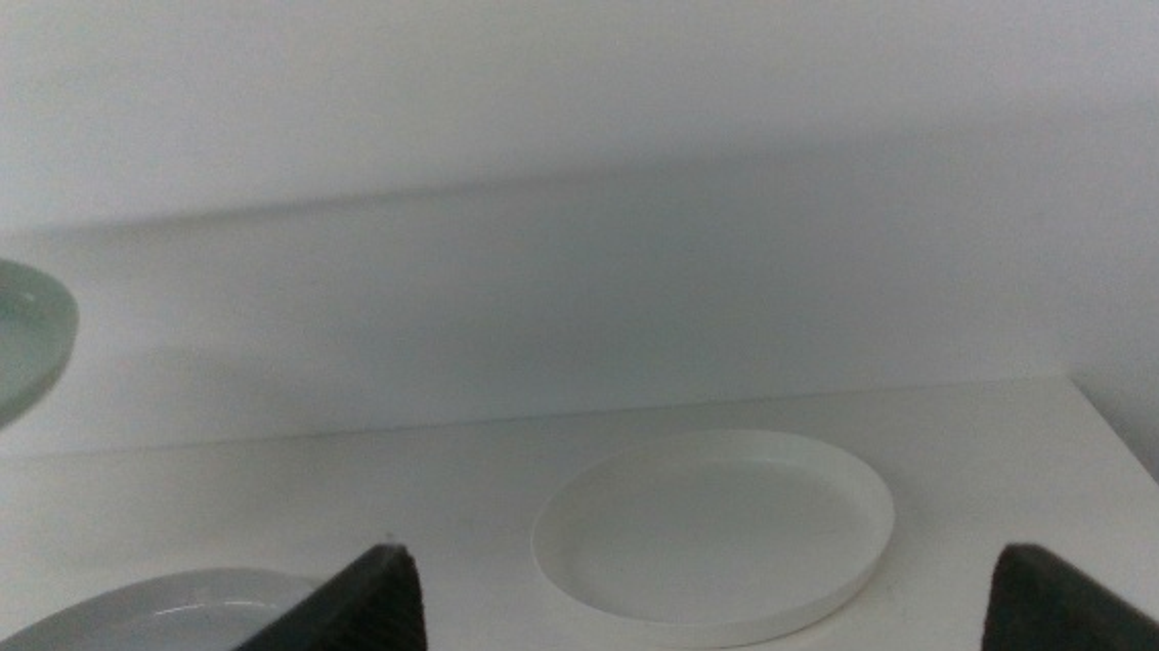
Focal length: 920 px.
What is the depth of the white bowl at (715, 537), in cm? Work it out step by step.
True size ≈ 17.7 cm
Opposite edges: (533, 539), (889, 539)
Apparent size = 889 - 533 = 356 px
Distance = focal length · true size / apparent size = 920 · 17.7 / 356 = 45.7 cm
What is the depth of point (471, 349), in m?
0.65
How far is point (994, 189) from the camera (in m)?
0.58
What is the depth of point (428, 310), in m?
0.64
